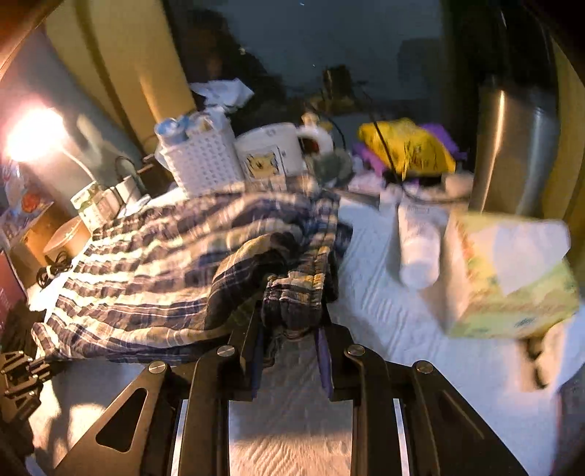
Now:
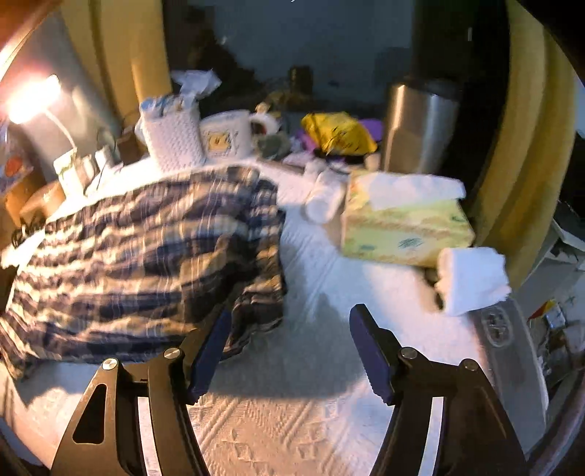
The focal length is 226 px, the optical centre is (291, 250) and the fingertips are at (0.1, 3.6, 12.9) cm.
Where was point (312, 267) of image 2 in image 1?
[414, 352]
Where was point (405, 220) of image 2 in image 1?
[530, 299]
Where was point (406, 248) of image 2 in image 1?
[520, 326]
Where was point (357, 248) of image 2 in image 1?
[470, 331]
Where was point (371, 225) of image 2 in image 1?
[494, 310]
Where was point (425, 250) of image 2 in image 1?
[536, 324]
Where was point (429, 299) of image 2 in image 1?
[528, 376]
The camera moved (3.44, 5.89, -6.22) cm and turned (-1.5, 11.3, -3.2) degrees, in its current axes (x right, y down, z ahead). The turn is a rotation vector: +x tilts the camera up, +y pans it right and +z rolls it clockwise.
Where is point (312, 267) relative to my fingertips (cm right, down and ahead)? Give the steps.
Match in image 1: (414, 352)
Lens distortion: too large to triangulate
Estimated depth ~ 20.1 cm
Right of the camera = (x - centre x) * depth / focal length = (312 - 291) * 20.1 / 226 = 1.9 cm
Down from the camera = (y - centre y) * depth / focal length = (267 - 250) * 20.1 / 226 = 1.5 cm
From the fingertips = (right, down, depth) - fingertips = (1.9, 1.5, 20.1) - (0.1, 3.6, 12.9) = (1.8, -2.1, 7.2) cm
Is that point where the fingertips would close? no
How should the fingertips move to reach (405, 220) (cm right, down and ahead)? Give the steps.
Match in image 1: (530, 299)
Lens distortion: too large to triangulate
Estimated depth ~ 16.2 cm
Right of the camera ~ 9.1 cm
Down from the camera ~ -2.4 cm
From the fingertips = (right, down, depth) - fingertips = (9.1, -2.4, 16.2) - (0.1, 3.6, 12.9) = (9.0, -6.0, 3.3) cm
Is that point where the fingertips would close? no
